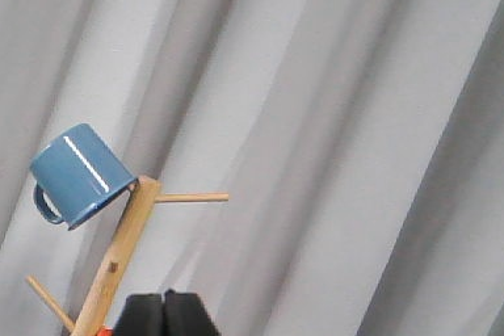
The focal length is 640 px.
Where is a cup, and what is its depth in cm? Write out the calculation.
Pixel: (79, 173)
Edges: (46, 147), (101, 209)
Span in the image = √((101 - 46)² + (209 - 147)²) = 83 px
True span ≈ 6.8 cm
Distance from the camera = focal length · true span / span in the image = 640 · 6.8 / 83 = 52.4 cm
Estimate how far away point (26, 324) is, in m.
0.740
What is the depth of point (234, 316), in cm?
74.7
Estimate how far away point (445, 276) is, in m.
0.699
